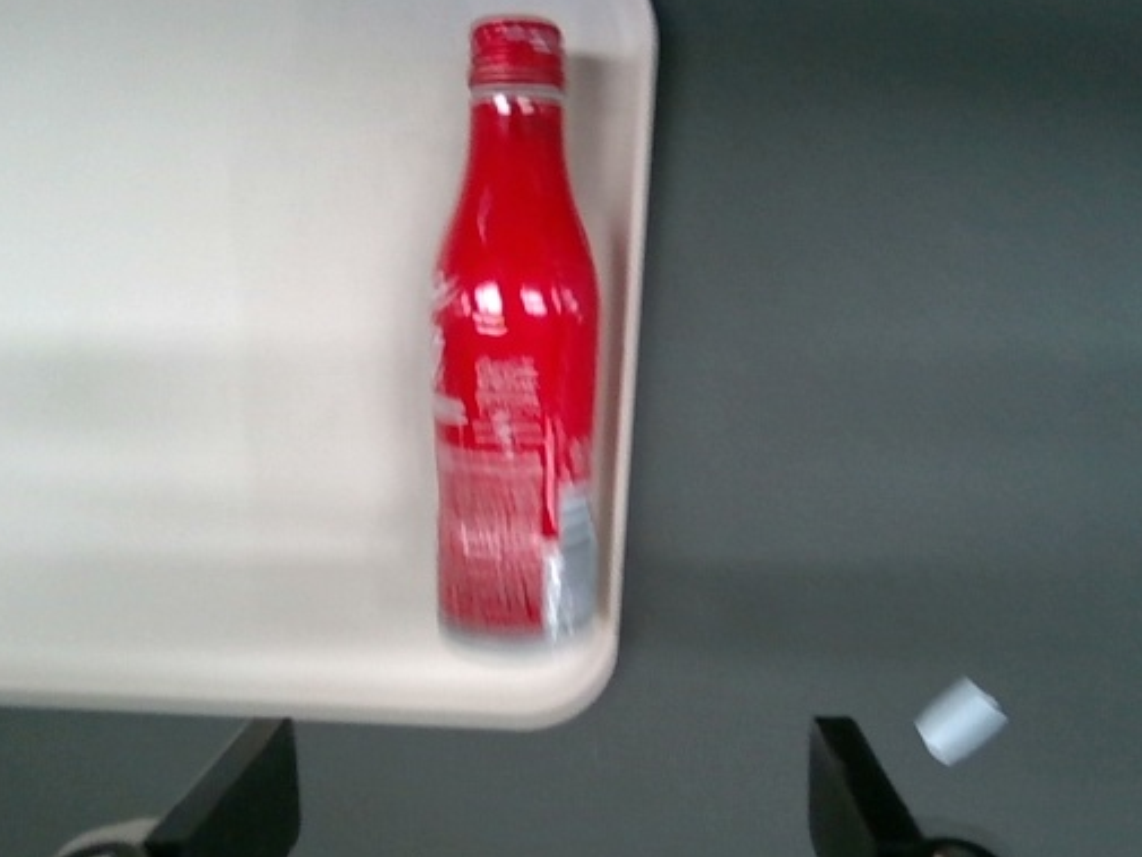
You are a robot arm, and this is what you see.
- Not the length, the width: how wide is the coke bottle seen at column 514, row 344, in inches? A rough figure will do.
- ~2 in
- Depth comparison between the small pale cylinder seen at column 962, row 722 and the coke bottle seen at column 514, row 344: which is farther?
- The small pale cylinder
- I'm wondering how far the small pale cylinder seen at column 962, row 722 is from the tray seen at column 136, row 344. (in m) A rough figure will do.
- ~0.34 m
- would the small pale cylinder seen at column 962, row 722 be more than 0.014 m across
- Yes
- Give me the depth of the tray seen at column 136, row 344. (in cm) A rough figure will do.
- ~30 cm
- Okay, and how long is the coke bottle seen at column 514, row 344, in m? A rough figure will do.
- ~0.19 m
